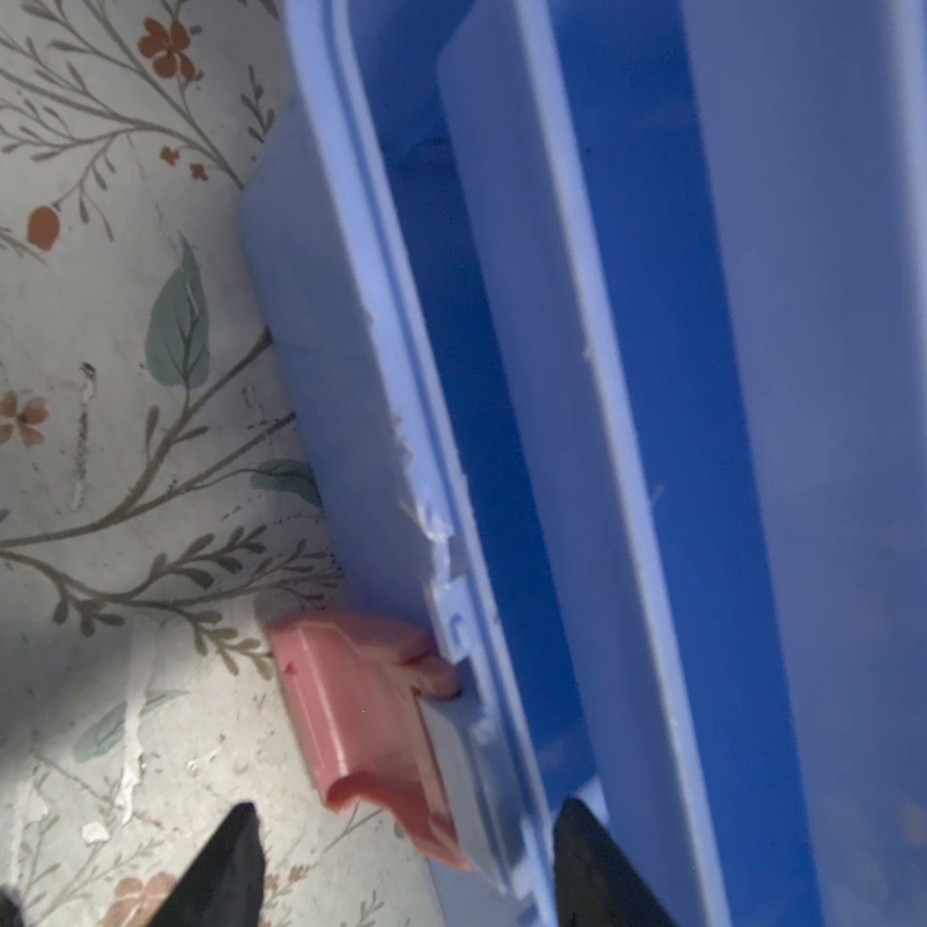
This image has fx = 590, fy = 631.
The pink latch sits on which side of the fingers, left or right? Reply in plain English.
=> It's left for the pink latch.
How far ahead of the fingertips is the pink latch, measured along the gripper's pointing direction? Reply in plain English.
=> 0.04 m more.
